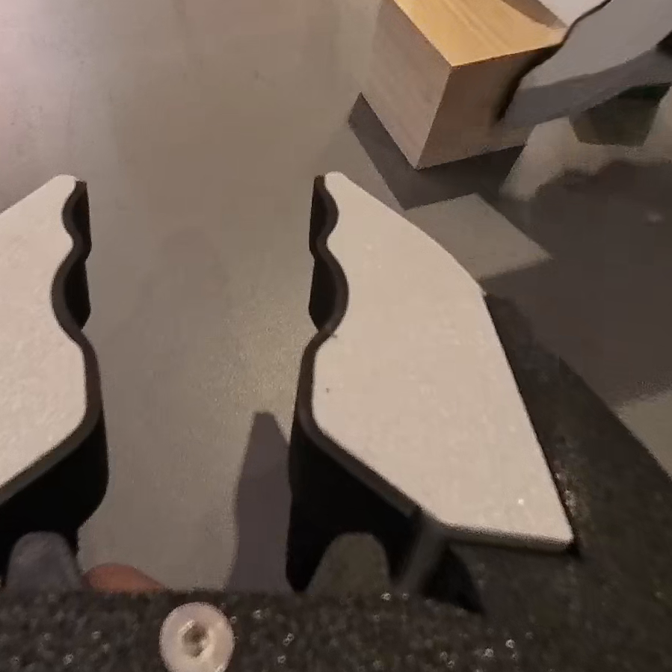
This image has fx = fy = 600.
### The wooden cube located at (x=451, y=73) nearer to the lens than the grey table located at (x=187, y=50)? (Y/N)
Y

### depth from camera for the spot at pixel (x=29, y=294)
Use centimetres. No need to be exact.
8 cm

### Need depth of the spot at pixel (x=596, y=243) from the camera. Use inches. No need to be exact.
9 in

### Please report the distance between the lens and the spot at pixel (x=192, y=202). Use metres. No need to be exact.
0.22 m

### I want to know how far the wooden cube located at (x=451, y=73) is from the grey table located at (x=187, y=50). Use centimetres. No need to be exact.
13 cm

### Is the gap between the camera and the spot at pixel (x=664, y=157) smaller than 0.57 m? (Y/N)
Y

